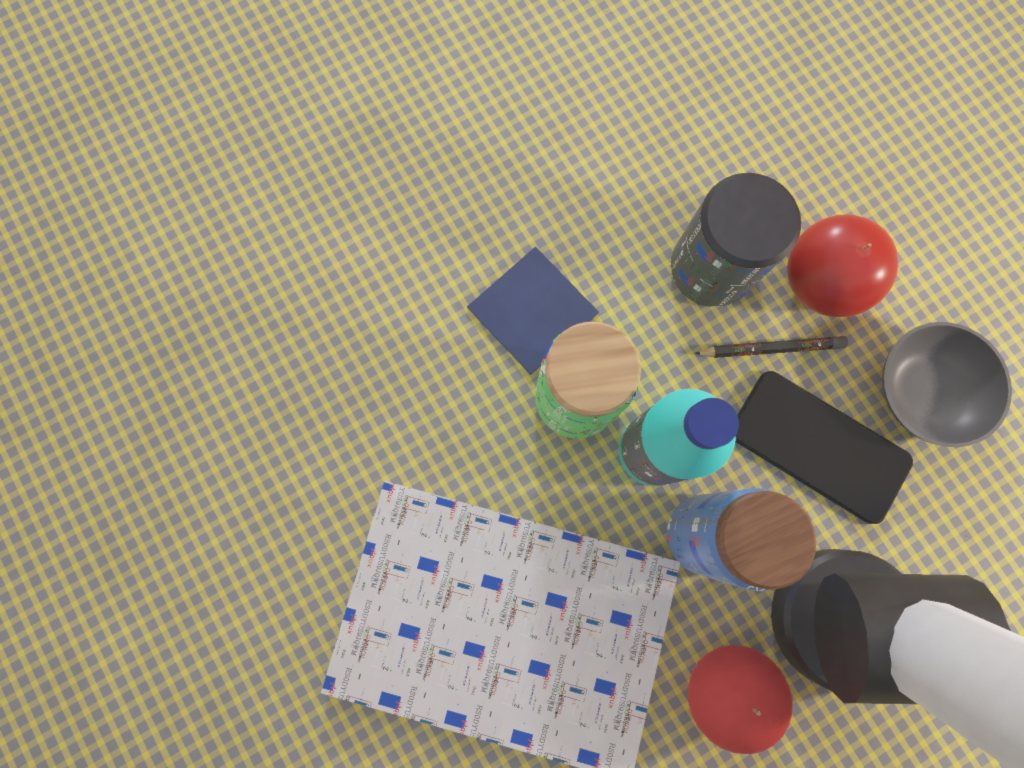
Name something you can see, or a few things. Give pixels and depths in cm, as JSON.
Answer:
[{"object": "bowl", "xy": [947, 384], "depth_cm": 62.7}, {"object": "jar", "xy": [743, 538], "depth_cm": 45.9}]

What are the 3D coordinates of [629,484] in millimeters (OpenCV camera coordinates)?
(97, 83, 615)

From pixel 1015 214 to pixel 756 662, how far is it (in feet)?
1.51

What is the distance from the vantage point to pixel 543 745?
0.56 meters

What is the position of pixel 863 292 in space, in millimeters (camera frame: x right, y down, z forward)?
(273, -71, 577)

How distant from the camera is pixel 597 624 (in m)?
0.58

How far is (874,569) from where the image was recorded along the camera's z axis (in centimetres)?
57.0

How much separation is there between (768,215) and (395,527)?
0.37 metres

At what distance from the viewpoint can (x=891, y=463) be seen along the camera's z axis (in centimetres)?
61.1

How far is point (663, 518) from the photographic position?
61.0 centimetres

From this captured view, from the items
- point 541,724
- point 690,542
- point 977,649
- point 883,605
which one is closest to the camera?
point 977,649

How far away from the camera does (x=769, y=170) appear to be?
666 millimetres

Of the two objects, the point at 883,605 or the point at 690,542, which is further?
the point at 690,542

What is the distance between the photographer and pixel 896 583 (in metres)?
0.48

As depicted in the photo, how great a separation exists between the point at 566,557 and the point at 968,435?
34.1cm

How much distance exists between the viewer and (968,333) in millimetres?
609

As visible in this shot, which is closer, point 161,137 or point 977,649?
point 977,649

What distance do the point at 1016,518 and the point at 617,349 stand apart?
38.5cm
